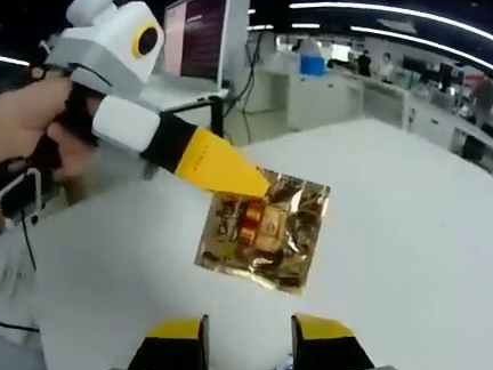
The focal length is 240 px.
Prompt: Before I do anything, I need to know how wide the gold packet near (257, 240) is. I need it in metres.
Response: About 0.063 metres.

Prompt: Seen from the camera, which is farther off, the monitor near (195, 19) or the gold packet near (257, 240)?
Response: The monitor.

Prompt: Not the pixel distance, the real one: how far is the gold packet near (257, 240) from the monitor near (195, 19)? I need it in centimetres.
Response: About 54.2 centimetres.

